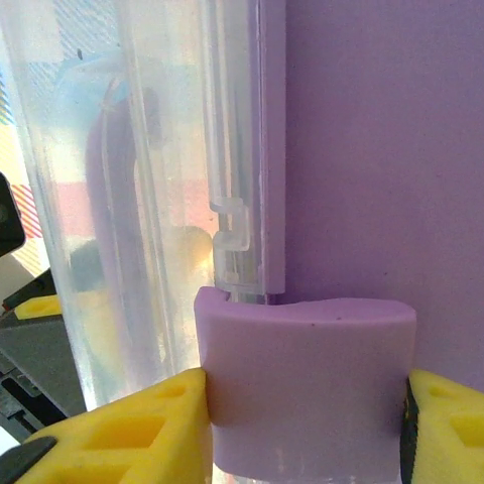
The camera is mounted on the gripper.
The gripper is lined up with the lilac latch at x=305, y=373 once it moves 0.0 cm to the left and 1.0 cm up.
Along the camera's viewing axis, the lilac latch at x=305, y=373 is 8.5 cm out.
